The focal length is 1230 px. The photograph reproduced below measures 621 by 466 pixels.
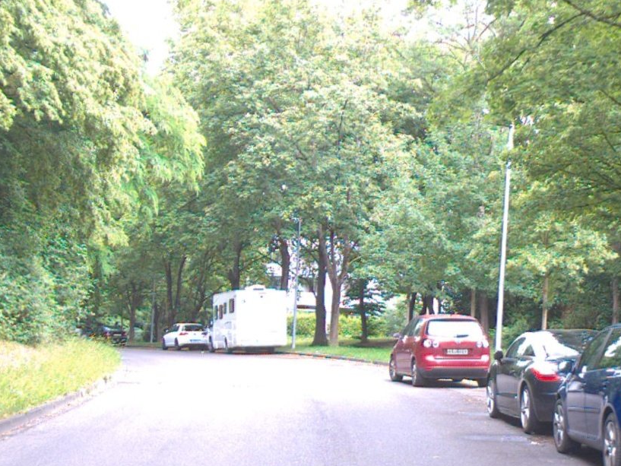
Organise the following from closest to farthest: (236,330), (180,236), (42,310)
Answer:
(42,310)
(236,330)
(180,236)

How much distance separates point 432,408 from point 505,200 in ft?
42.4

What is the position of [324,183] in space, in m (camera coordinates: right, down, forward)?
(0.61, -1.91, 50.73)

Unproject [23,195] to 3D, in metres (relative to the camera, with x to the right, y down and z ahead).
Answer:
(-6.95, -0.84, 31.13)

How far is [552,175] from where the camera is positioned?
24895 millimetres

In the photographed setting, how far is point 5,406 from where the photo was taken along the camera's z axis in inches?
673

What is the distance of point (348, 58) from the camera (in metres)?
53.4

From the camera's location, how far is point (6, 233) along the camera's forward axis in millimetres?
30037

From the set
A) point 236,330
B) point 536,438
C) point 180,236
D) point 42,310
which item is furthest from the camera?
point 180,236

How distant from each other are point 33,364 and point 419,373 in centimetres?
812

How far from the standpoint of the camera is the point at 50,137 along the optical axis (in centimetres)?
2887

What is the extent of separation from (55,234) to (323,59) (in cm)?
2932

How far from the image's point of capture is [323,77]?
5242 cm

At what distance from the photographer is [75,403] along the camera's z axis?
21.2 metres

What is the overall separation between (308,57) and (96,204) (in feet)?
87.1

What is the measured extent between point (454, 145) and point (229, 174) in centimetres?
1565

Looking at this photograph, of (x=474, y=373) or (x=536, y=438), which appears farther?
(x=474, y=373)

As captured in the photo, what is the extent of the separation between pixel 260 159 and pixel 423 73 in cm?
1503

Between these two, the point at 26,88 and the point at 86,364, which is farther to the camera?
the point at 86,364

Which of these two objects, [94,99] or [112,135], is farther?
[112,135]

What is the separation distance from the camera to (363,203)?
2245 inches

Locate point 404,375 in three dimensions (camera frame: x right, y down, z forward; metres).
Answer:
(2.25, 3.26, 29.33)

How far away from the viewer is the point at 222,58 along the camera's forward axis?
171ft
